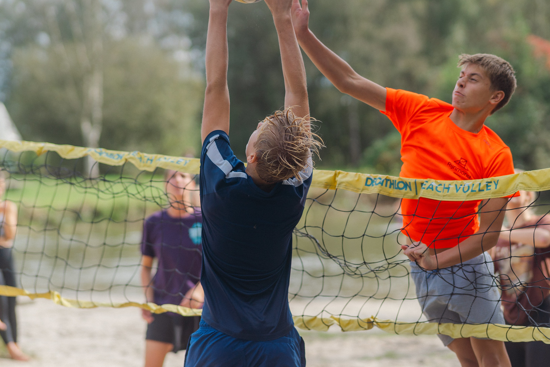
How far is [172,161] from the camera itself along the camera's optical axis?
3571 mm

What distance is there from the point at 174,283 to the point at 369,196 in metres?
17.3

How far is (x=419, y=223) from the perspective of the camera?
284cm

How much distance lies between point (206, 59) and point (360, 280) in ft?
27.2

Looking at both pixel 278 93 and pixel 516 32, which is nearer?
pixel 516 32

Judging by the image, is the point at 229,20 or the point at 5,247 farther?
the point at 229,20

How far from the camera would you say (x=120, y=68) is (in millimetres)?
32274

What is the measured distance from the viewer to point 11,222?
566cm

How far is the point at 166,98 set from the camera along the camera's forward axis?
3267 cm

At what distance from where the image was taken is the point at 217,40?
227 cm

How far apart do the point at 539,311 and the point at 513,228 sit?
663 millimetres

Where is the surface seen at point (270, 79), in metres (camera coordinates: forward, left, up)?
(30.88, 0.23, 5.51)

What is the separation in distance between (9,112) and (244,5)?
62.9ft

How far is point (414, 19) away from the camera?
29947 millimetres

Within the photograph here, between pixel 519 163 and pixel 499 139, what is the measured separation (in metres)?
22.8

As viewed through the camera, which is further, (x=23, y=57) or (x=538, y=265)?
(x=23, y=57)

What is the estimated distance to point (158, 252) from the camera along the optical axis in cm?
417

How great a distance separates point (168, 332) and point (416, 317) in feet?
15.2

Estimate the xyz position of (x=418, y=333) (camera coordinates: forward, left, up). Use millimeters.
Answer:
(3038, -752, -782)

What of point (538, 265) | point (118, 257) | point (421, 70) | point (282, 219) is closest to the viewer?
point (282, 219)

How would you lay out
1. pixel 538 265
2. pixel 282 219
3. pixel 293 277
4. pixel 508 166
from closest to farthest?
pixel 282 219, pixel 508 166, pixel 538 265, pixel 293 277

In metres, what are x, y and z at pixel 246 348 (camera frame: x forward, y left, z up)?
(2.18, 0.10, -0.61)

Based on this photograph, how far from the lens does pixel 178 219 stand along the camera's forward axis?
4.15 m
